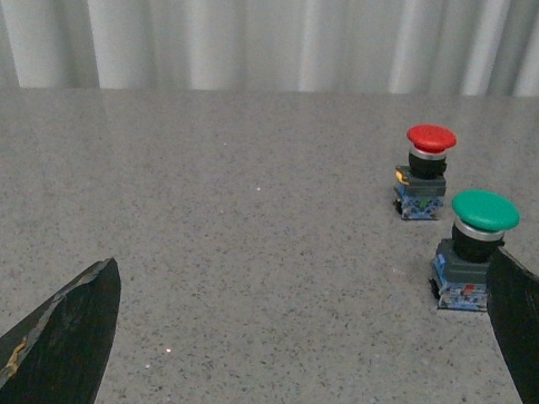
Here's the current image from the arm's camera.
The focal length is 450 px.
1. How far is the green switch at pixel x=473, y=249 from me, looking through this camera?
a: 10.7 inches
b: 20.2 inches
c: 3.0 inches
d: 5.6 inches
a
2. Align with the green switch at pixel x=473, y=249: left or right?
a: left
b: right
b
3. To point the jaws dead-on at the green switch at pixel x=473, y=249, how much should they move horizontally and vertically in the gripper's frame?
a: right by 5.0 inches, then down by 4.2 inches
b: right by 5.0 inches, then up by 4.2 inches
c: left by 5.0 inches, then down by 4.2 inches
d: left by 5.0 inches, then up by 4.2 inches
a
